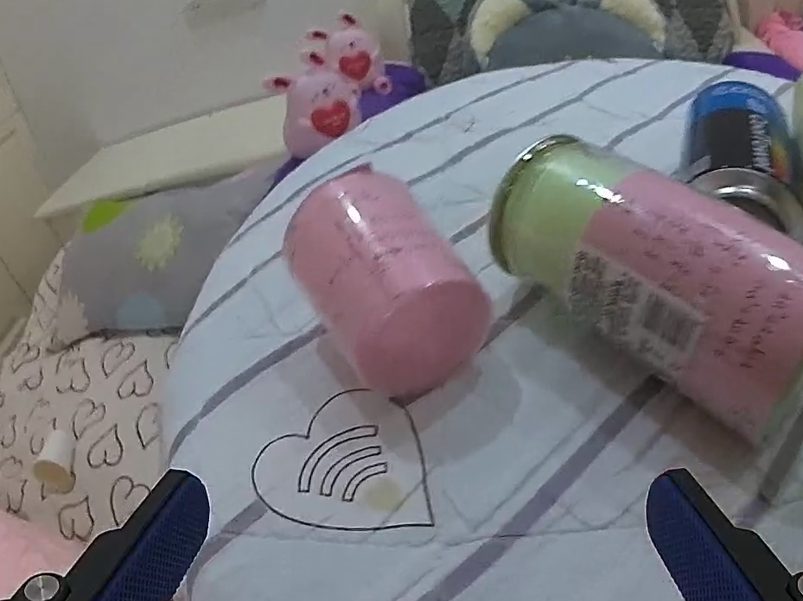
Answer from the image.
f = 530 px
Operator: The small pink cup @ [394, 293] won't move. To reach it, does the black-and-blue can @ [740, 156] go up or down in the image?
Robot: down
Operator: Fingers open to 30 millimeters. Is the small pink cup @ [394, 293] too wide for them? Yes or no?
Robot: yes
Operator: If the small pink cup @ [394, 293] stays put, which way does the black-and-blue can @ [740, 156] go to reach it, right or left?
Robot: left
Operator: in this photo, which way does the small pink cup @ [394, 293] have to slide to end up at the white paper cup @ [54, 464]: right or left?
Robot: left
Operator: Quick one: is the small pink cup @ [394, 293] closer to the lens than the white paper cup @ [54, 464], or farther?
Robot: closer
